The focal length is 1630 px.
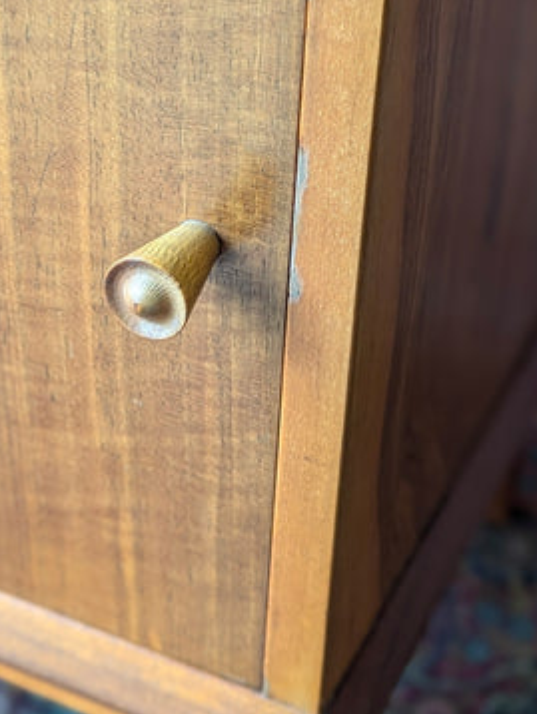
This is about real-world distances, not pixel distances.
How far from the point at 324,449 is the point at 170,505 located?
7 centimetres

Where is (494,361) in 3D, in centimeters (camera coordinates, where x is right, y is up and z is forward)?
(10, 0, 74)

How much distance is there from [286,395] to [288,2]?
133 millimetres

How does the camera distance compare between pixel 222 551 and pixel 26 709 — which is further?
pixel 26 709

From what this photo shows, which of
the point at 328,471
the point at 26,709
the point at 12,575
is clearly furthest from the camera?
the point at 26,709

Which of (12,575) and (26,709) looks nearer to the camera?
(12,575)

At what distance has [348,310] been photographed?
1.63 ft

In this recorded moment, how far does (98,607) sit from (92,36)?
0.24m

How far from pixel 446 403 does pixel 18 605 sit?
19 centimetres

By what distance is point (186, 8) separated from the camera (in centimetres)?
46

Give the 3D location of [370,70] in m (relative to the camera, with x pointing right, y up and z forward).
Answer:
(0.03, 0.08, 0.45)

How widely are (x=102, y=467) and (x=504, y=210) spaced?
0.22m

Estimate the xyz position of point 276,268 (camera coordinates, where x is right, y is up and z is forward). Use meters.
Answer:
(0.00, 0.03, 0.50)

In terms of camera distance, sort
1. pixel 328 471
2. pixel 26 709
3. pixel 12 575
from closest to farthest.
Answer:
1. pixel 328 471
2. pixel 12 575
3. pixel 26 709

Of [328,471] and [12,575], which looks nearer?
[328,471]

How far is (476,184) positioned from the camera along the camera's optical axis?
625mm

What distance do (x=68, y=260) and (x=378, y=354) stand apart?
0.11 m

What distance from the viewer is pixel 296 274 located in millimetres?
499

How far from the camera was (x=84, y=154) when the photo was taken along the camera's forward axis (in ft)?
1.66

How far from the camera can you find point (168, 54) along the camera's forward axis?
0.47 meters

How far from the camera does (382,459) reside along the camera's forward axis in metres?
0.59

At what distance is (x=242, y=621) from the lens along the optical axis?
59cm

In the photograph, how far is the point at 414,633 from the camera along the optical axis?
0.67 meters
